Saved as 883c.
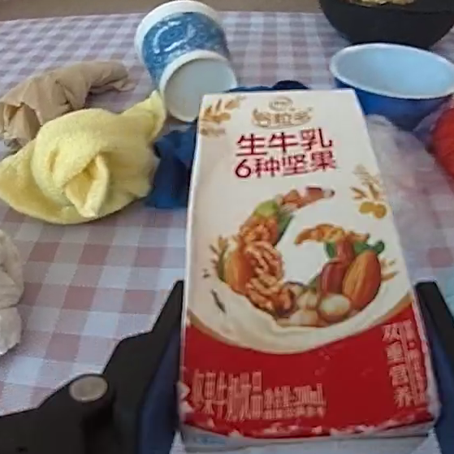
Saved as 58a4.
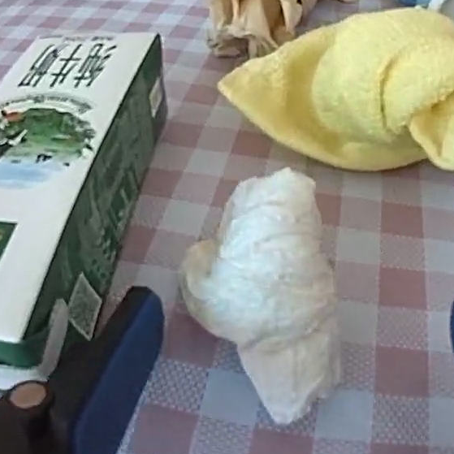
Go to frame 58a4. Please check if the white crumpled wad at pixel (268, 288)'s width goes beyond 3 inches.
No
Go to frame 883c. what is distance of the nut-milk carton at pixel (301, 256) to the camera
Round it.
Depth: 4 inches.
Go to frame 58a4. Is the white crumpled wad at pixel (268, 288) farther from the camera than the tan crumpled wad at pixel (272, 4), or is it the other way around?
The tan crumpled wad is farther.
